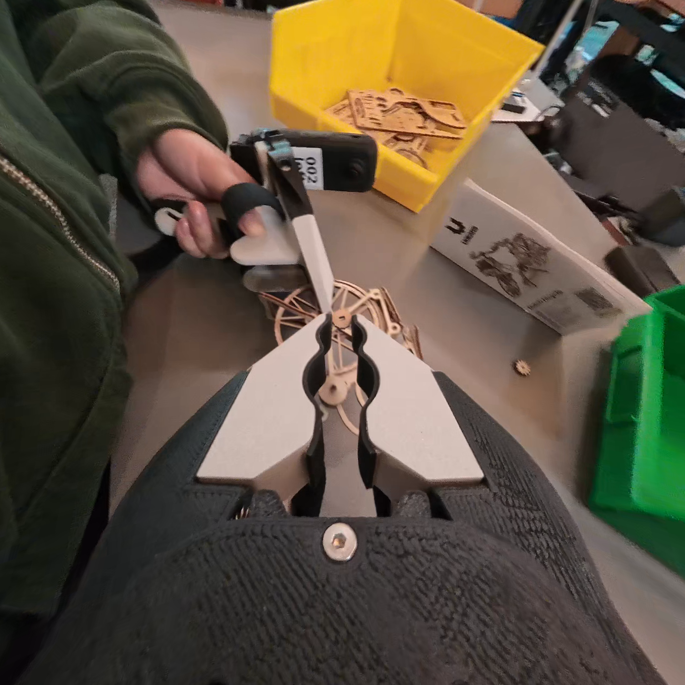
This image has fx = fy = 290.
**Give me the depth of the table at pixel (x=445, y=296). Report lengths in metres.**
0.285 m

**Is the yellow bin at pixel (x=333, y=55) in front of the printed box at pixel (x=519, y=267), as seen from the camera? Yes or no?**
No

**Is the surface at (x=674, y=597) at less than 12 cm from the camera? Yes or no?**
No

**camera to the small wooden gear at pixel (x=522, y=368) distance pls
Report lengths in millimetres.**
260 mm

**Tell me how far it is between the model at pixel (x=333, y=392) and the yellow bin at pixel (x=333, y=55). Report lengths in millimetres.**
413 mm

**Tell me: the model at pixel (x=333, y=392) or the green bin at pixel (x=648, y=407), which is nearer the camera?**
The model

